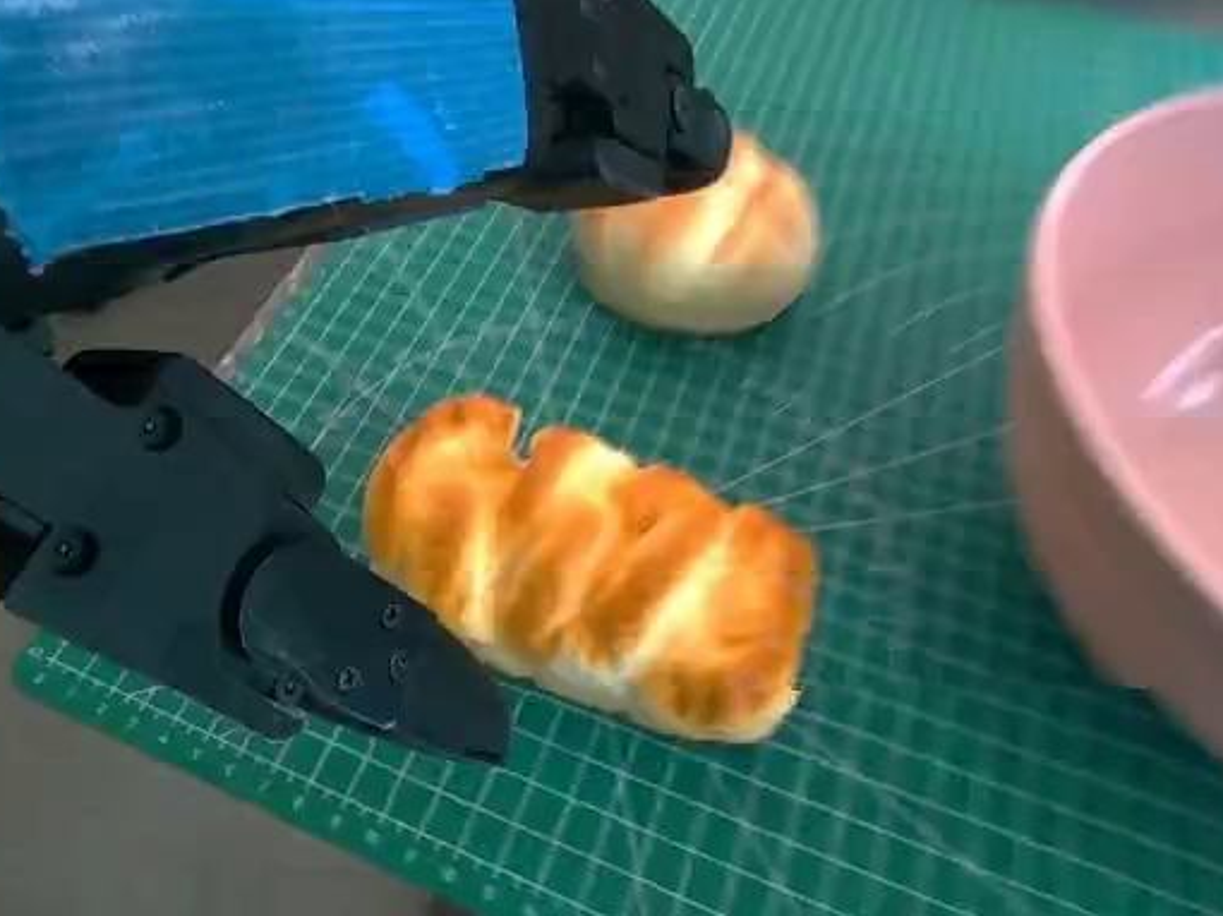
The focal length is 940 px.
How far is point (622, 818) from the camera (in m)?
0.215
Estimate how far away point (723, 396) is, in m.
0.292
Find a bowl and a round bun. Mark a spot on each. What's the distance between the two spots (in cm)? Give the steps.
Bowl: at (1161, 322), depth ~ 26.0 cm
Round bun: at (715, 257), depth ~ 27.5 cm
Offset across the image ~ 12.4 cm
Depth offset = 27.5 - 26.0 = 1.5 cm
Straight-line distance = sqrt(offset across the image**2 + depth offset**2) = sqrt(12.4**2 + 1.5**2) = 12.5 cm
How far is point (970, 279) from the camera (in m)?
0.324
